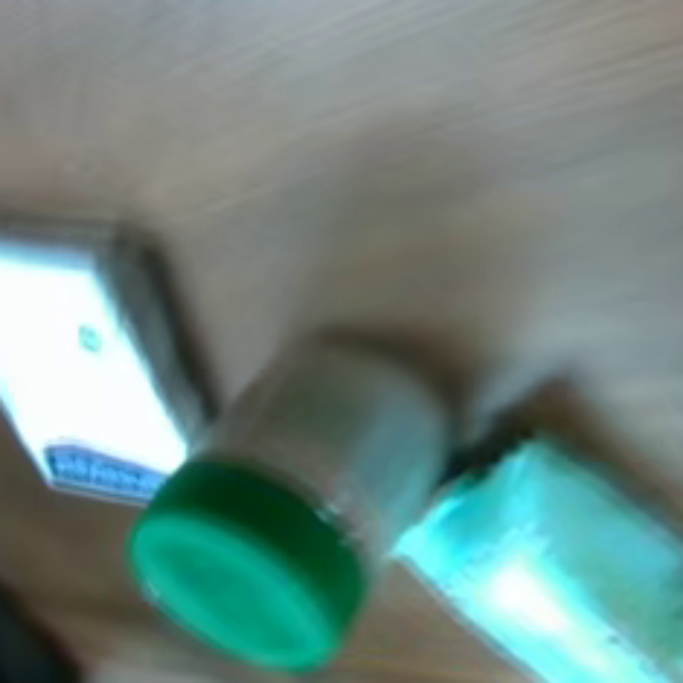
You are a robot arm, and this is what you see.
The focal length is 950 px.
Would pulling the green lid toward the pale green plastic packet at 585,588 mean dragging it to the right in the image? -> Yes
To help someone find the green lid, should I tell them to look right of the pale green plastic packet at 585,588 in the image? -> No
